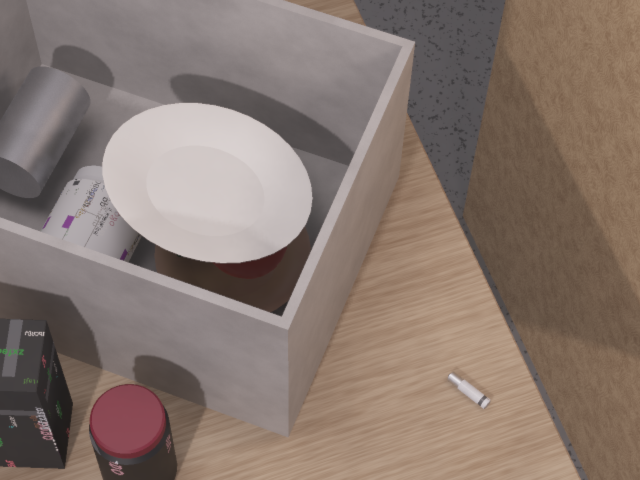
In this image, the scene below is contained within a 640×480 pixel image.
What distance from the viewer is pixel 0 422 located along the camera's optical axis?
4.015 ft

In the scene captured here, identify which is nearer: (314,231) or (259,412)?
(259,412)

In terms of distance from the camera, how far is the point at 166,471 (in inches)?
49.84

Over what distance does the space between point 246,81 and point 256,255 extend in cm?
23.1

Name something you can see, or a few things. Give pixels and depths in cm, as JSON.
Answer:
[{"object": "mug", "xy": [39, 129], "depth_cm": 137.5}, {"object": "jar", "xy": [132, 435], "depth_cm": 120.3}]

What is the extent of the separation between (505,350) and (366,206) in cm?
19.5

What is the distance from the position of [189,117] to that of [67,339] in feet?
0.755

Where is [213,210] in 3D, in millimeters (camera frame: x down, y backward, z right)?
(-26, -1295, -94)

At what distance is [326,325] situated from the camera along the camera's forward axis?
133.1 cm

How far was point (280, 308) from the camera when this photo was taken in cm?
139.4

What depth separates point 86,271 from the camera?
1191 mm

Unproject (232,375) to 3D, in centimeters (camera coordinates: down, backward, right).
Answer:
(11.6, -126.0, -7.5)

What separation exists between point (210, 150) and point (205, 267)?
12.9 cm

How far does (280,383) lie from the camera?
4.054 feet

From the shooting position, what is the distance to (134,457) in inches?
47.50

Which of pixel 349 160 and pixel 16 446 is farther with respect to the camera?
pixel 349 160

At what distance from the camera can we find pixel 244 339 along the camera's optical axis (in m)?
1.188
